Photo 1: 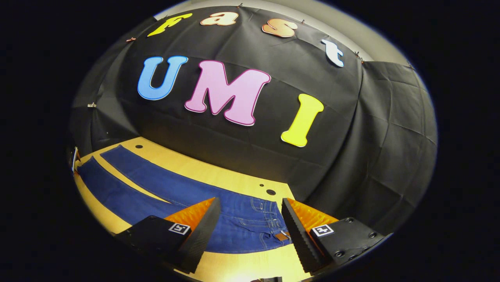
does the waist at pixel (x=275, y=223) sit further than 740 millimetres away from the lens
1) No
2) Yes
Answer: 1)
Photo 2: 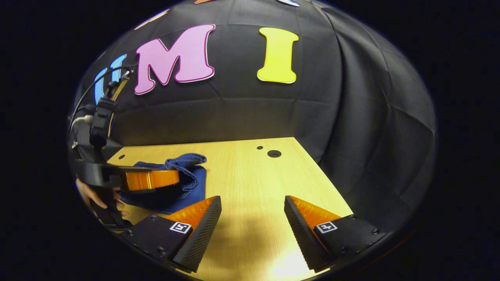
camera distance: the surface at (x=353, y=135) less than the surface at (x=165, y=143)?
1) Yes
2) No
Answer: 1)
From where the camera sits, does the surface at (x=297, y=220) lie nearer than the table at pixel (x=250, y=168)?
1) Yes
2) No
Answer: 1)
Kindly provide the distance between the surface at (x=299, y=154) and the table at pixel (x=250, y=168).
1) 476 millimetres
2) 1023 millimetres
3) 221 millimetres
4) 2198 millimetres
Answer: 3)
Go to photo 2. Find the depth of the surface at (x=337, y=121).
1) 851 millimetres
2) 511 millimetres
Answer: 2)
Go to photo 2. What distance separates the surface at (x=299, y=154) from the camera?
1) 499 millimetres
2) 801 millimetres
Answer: 1)
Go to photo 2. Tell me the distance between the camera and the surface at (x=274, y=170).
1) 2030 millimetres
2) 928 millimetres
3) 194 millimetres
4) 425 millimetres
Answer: 4)
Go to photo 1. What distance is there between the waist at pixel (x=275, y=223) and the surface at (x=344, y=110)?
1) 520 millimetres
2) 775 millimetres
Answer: 2)
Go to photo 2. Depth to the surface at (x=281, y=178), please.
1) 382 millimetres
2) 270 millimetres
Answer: 1)
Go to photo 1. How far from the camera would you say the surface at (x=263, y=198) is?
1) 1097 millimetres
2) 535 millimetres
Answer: 2)
